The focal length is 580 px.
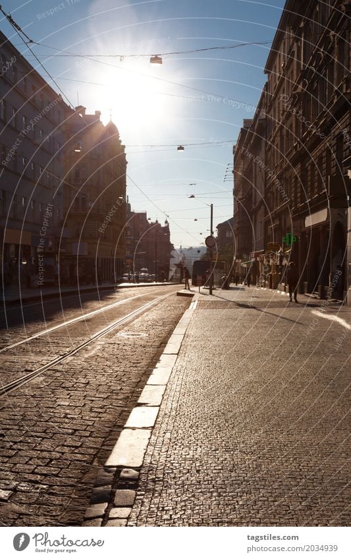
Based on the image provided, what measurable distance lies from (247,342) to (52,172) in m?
43.5

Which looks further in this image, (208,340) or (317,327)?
(317,327)

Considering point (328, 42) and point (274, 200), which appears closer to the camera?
point (328, 42)

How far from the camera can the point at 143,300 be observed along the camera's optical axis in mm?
28656

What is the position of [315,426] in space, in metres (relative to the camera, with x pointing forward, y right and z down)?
(5.37, 1.29, 1.35)

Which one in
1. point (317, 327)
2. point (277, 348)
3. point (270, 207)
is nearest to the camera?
point (277, 348)

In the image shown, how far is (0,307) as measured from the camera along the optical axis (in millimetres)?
21828

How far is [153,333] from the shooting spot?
13664 millimetres

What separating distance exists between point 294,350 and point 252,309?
437 inches

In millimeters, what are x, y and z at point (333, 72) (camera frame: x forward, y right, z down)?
(26953, 7314, -9569)

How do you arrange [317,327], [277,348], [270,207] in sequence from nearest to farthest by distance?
[277,348]
[317,327]
[270,207]

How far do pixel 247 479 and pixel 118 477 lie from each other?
893 mm

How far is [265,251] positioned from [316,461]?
49285 mm

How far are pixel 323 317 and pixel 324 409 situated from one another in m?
11.9

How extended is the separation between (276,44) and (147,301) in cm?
2738

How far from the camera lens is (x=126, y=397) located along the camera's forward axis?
21.8 feet

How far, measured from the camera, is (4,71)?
3841 centimetres

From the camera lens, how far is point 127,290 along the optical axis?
4384 cm

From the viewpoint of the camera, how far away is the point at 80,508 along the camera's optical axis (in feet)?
11.8

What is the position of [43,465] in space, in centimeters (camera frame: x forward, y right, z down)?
(431, -98, 138)

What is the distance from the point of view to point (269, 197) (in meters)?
52.1

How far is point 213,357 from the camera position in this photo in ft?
32.0

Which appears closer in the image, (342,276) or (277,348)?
(277,348)
